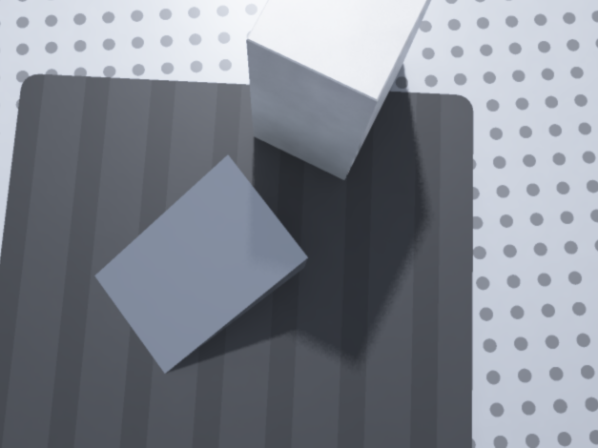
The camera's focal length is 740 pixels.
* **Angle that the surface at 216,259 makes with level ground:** 24 degrees
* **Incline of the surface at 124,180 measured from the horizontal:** 0 degrees
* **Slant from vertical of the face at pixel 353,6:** 90 degrees
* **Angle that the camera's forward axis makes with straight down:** 10 degrees
